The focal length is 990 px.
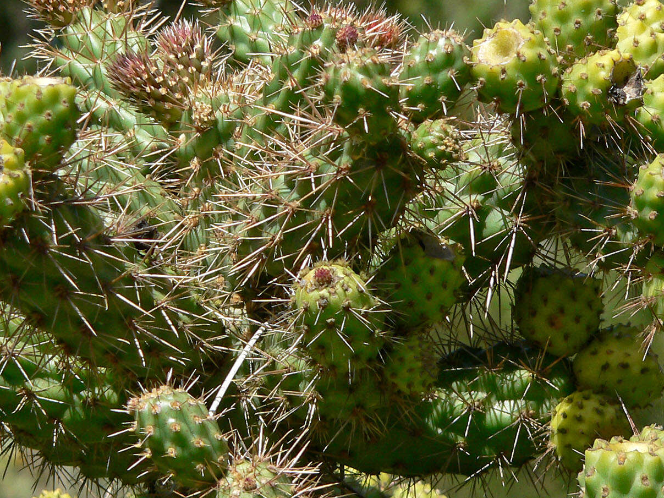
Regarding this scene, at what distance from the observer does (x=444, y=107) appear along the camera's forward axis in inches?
64.0

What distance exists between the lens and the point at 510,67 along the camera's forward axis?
5.05 feet

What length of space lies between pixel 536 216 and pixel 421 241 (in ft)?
0.74

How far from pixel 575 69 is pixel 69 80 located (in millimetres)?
765

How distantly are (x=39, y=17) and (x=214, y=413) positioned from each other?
35.7 inches

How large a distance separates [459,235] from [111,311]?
2.04 feet

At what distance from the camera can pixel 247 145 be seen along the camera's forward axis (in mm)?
1674

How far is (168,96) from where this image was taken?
176cm

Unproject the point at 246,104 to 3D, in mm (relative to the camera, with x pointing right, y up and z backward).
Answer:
(-148, 248, -1697)

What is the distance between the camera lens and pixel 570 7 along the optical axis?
158 centimetres

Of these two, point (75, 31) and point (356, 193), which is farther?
point (75, 31)

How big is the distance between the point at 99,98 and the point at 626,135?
91 centimetres

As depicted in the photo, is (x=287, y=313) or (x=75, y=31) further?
(x=75, y=31)

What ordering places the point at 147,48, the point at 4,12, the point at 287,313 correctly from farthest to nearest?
the point at 4,12 > the point at 147,48 > the point at 287,313

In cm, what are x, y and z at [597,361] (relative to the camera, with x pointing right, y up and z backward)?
(44, -19, -169)

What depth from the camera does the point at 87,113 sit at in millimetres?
1567

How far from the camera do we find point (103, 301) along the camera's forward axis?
4.76ft

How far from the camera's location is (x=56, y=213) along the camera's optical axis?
136cm

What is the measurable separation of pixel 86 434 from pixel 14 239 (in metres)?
0.44

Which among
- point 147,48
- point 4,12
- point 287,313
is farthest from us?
point 4,12

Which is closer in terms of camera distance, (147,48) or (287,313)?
(287,313)

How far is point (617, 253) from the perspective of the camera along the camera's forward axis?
160 cm

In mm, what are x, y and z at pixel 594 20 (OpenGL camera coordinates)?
(406, 354, -1580)
